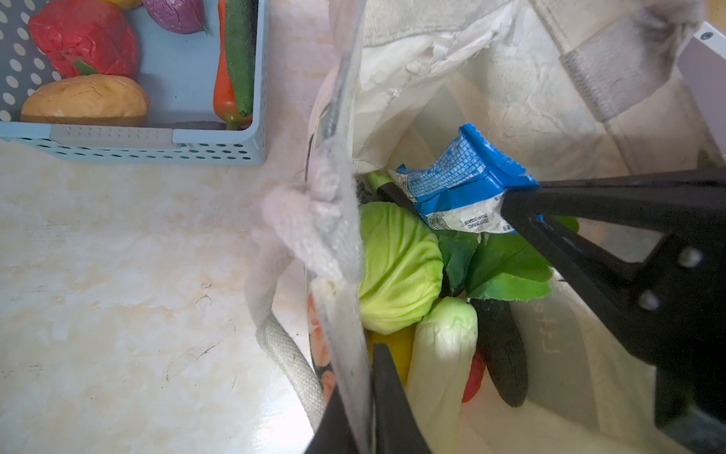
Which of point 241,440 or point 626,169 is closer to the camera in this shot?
point 626,169

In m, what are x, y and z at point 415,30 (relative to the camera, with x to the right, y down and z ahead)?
(0.021, -0.075, 0.101)

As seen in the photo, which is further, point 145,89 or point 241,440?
point 145,89

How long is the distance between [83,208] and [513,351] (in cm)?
43.5

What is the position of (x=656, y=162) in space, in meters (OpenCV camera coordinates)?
(0.151, -0.031, 0.127)

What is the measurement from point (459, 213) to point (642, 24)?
113mm

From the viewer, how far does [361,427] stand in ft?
0.213

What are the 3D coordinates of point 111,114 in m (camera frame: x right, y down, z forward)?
(-0.224, -0.094, 0.226)

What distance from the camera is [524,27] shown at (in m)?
0.130

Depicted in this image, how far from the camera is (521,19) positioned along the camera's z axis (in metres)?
0.129

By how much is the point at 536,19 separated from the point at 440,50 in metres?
0.055

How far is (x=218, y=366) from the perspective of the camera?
0.840ft

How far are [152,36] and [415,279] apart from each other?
38.8cm

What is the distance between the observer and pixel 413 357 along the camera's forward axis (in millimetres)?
209

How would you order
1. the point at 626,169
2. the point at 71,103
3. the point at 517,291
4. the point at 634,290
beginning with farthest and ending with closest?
the point at 71,103 > the point at 517,291 > the point at 626,169 > the point at 634,290

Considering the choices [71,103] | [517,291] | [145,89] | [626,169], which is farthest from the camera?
[145,89]

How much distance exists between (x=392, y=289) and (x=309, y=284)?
122 millimetres

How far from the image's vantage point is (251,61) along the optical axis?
233 millimetres

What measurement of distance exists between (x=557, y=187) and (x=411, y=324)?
14.2cm

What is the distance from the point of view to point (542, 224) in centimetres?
12.6

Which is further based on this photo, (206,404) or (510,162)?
(206,404)

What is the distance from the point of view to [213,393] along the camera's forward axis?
25.2 centimetres

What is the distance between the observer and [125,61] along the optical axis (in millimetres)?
260
